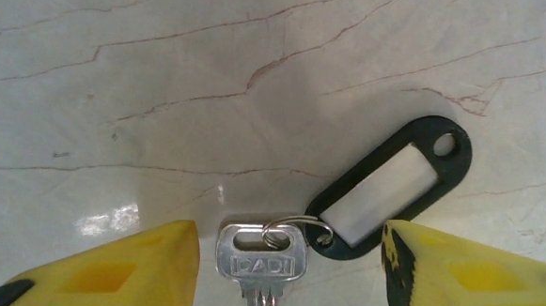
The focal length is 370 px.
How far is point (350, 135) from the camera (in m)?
0.091
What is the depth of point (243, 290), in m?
0.104
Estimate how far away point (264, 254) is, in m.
0.100
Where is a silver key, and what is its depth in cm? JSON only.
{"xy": [262, 268], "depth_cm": 10.3}
